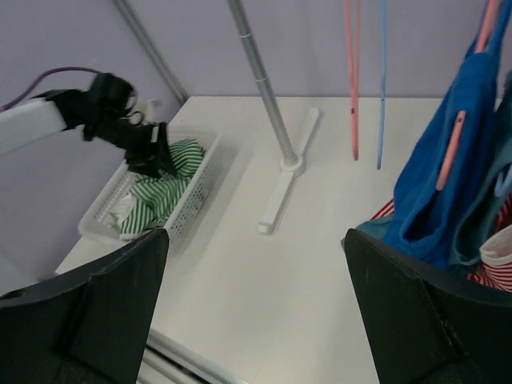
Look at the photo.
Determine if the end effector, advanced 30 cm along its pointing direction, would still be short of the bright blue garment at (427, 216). nope
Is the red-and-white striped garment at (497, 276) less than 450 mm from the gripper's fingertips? yep
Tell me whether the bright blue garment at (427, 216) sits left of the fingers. nope
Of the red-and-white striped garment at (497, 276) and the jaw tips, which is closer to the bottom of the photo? the red-and-white striped garment at (497, 276)
